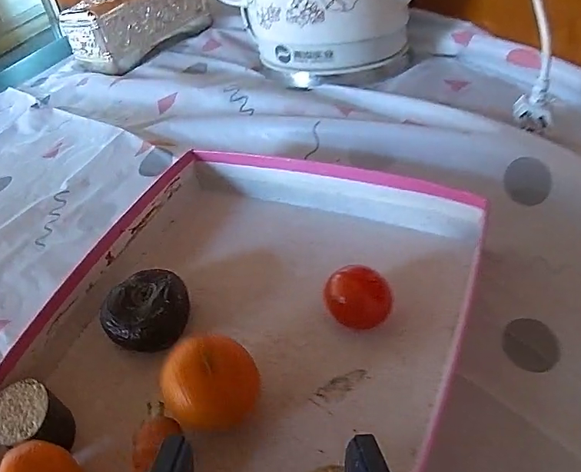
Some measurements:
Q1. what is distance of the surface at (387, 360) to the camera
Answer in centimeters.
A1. 20.1 cm.

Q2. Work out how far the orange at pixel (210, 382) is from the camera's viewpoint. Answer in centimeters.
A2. 17.3 cm.

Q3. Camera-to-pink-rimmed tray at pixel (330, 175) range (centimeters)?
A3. 26.8 cm.

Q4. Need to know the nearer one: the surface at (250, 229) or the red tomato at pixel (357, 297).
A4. The red tomato at pixel (357, 297).

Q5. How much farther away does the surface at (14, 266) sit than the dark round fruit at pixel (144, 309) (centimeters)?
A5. 8.3 cm.

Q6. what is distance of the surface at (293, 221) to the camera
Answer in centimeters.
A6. 27.8 cm.

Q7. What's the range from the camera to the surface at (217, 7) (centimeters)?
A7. 62.9 cm.

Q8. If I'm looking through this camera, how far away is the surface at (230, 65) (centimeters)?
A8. 48.4 cm.

